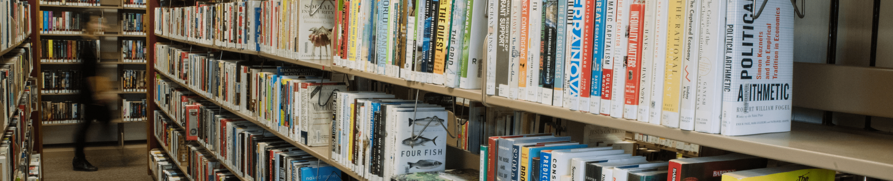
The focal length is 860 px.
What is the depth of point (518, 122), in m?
2.75
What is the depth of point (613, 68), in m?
2.09
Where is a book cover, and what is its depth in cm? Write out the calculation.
Position in the image: (419, 142)
Endpoints: (415, 171), (424, 111)
Size in the image = √((424 - 415)² + (171 - 111)²) = 61 px
Real size ≈ 20.0 cm
Depth = focal length × real size / size in the image = 860 × 20.0 / 61 = 282.0 cm
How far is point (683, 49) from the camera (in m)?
1.97
